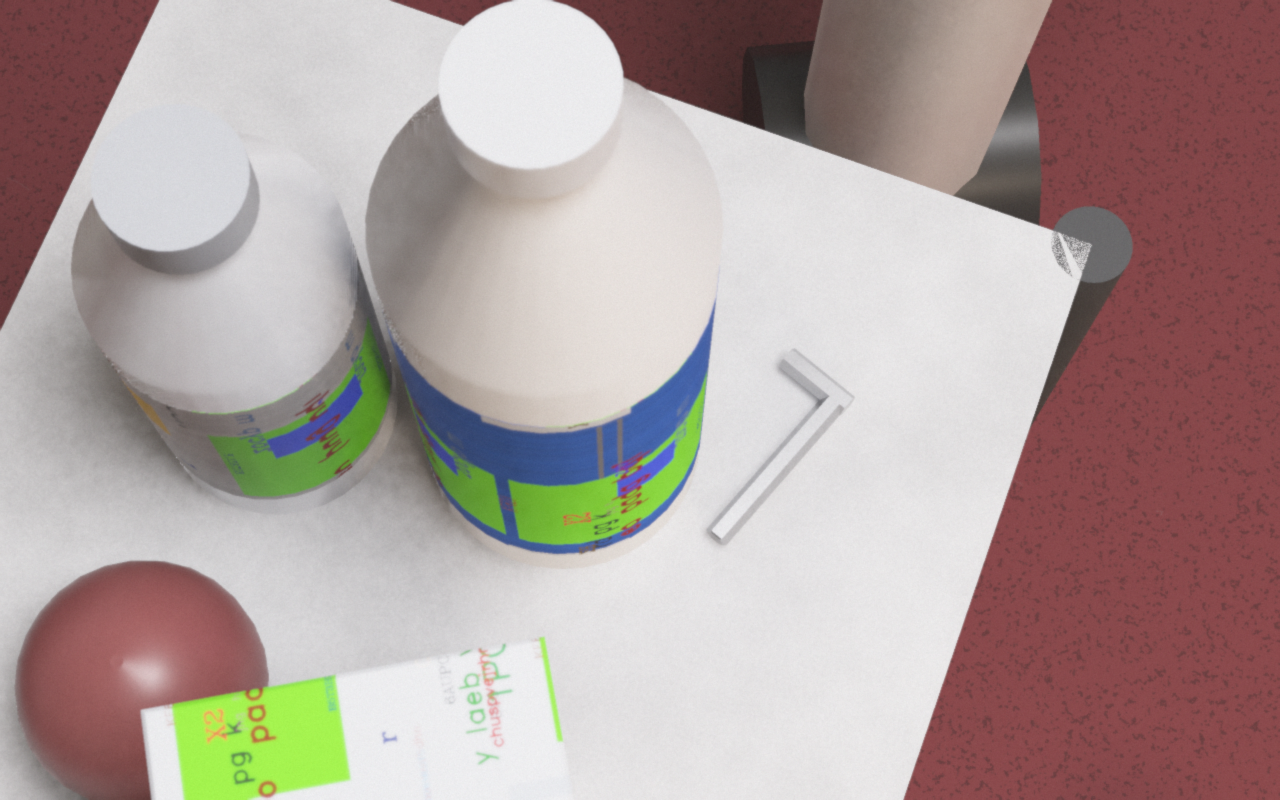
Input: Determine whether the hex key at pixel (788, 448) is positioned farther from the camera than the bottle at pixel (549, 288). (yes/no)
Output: yes
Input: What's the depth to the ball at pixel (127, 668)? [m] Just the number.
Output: 0.502
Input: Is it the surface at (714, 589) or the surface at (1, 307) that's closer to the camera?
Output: surface at (714, 589)
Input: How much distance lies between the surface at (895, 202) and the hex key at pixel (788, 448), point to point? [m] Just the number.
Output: 0.073
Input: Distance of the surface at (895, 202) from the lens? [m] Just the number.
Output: 0.595
